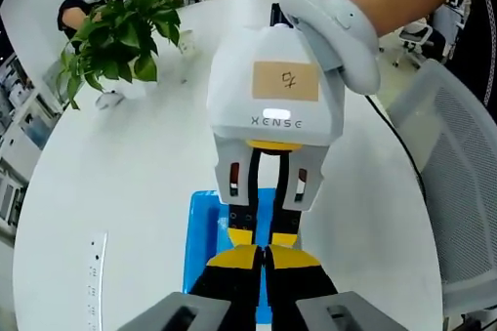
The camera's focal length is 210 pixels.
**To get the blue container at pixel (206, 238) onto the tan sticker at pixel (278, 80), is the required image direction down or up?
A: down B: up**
B

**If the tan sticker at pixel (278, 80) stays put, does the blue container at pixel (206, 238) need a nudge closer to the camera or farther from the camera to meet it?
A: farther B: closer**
B

